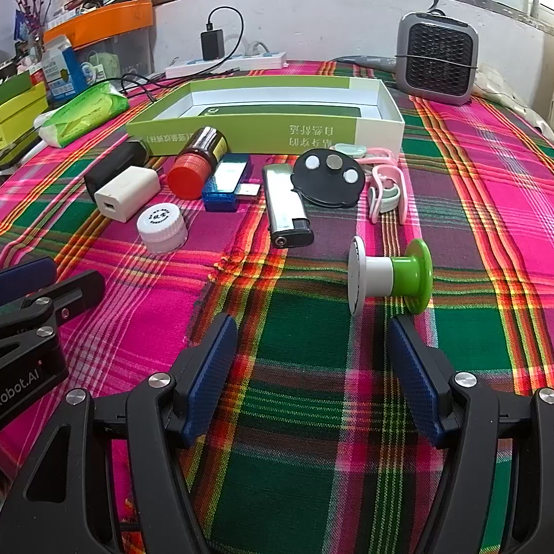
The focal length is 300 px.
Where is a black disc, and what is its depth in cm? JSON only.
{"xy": [329, 174], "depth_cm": 18.7}
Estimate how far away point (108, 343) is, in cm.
11.4
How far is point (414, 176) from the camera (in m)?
0.217
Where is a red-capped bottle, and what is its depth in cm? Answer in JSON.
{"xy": [199, 163], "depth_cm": 18.3}
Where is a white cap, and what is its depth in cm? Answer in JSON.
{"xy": [163, 226], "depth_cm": 14.7}
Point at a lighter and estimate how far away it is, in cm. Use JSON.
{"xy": [283, 206], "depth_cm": 17.2}
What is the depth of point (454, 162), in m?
0.237
